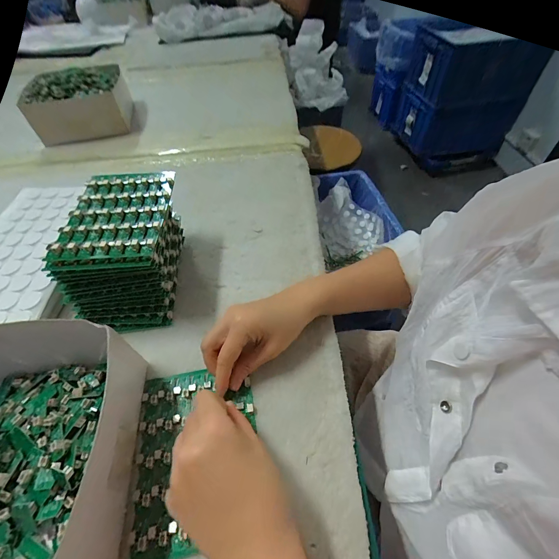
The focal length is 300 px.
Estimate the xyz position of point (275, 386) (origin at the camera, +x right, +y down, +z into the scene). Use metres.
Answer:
(-0.005, 0.120, 0.336)

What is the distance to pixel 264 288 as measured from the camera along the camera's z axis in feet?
1.417

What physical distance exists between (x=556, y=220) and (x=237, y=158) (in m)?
0.552

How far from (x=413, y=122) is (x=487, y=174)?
594mm

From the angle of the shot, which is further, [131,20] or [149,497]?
[131,20]

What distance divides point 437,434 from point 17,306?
0.505 metres

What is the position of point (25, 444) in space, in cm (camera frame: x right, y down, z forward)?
(-23.3, 15.2, 27.5)

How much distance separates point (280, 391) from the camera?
0.333 metres

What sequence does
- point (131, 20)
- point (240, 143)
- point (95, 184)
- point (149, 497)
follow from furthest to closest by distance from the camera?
point (131, 20) → point (240, 143) → point (95, 184) → point (149, 497)

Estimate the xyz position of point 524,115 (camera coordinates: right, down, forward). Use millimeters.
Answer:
(1325, -888, 1619)

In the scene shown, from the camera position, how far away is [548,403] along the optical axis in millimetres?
224

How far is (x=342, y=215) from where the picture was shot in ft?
3.019

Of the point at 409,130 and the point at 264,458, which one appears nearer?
the point at 264,458

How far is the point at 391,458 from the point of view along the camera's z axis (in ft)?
1.167

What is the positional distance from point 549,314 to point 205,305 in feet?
1.162

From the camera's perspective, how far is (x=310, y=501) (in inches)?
10.69

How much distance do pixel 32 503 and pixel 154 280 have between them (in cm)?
22.5

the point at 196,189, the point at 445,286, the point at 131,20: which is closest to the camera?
the point at 445,286

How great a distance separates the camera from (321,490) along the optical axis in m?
0.277

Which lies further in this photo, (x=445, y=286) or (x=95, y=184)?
(x=95, y=184)

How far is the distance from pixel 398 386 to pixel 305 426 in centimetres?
14.7

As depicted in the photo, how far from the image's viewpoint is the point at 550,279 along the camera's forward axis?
21.0 cm

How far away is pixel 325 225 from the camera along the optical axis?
0.906 m
